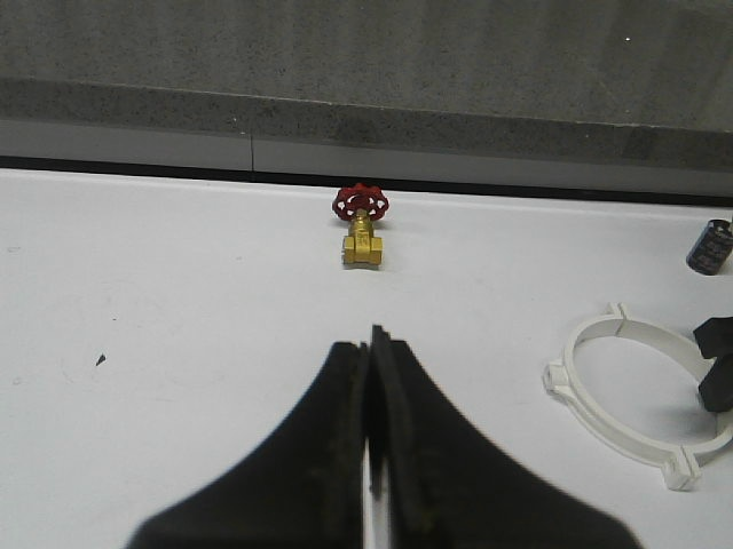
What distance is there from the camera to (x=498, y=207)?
0.58 m

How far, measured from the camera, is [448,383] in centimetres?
40.9

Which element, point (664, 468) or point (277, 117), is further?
point (277, 117)

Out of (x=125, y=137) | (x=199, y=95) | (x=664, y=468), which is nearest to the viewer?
(x=664, y=468)

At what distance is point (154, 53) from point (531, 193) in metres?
0.41

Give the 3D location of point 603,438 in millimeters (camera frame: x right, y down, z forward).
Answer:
(159, 128, 383)

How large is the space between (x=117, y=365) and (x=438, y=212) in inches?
12.80

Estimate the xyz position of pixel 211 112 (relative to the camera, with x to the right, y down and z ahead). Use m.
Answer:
(-0.145, -0.127, 0.525)

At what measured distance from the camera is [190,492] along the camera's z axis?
0.33 meters

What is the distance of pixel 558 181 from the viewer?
0.60 meters

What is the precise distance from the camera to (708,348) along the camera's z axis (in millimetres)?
344

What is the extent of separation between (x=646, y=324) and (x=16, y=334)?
0.48m

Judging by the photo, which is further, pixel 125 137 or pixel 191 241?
pixel 125 137

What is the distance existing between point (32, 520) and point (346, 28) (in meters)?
0.57

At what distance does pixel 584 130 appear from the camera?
54.4cm

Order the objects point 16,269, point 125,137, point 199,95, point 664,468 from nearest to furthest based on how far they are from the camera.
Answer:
point 664,468, point 16,269, point 199,95, point 125,137

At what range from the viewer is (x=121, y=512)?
1.046ft

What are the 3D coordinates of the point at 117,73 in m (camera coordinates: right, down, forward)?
(-0.231, -0.162, 0.522)

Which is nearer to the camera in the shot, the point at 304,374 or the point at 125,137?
the point at 304,374

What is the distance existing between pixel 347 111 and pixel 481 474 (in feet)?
1.59

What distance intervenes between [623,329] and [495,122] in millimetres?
220

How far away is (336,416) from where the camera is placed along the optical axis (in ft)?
0.29

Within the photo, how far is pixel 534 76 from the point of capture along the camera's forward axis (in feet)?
1.99
